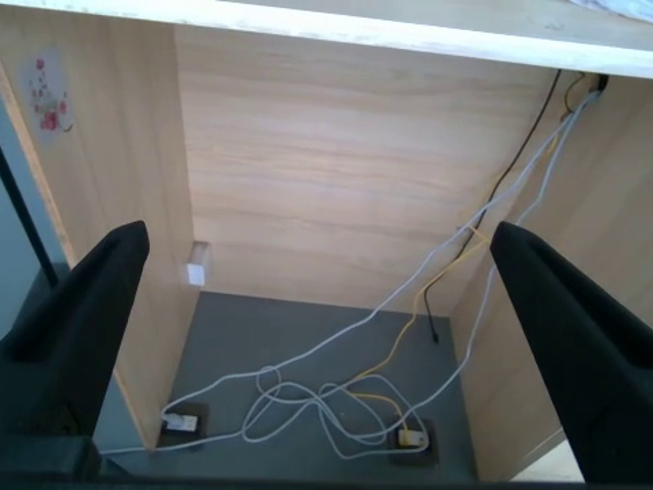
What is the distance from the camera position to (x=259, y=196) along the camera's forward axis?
40.16 inches

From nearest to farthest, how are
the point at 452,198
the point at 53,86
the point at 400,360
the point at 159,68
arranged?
the point at 53,86 → the point at 159,68 → the point at 452,198 → the point at 400,360

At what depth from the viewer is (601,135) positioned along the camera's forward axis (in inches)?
30.91

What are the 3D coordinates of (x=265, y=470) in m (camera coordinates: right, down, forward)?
(-0.134, 0.499, 0.990)

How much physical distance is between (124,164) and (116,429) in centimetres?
56.4

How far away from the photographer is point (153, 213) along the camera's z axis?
0.765 metres

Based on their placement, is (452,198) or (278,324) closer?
(452,198)

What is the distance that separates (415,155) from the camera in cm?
95.3

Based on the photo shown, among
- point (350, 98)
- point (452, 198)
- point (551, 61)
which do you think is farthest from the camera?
point (452, 198)

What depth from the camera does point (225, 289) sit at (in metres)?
1.244

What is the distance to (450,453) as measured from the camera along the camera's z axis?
1.076 metres

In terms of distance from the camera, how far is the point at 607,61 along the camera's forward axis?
328 millimetres

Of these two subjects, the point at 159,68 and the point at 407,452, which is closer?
the point at 159,68

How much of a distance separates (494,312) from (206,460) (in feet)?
2.371

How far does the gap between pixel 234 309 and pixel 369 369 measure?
38.9cm

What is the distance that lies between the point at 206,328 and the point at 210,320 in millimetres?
26

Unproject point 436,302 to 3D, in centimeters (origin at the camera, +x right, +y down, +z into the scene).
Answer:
(29.6, 16.0, 126.5)

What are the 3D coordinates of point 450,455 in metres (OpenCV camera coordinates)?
(0.287, 0.490, 1.074)

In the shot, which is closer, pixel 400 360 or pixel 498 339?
pixel 498 339

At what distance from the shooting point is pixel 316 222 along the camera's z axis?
107.4 cm

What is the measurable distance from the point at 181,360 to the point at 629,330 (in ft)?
3.714

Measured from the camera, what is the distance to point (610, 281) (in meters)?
0.733

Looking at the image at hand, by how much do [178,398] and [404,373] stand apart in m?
0.563
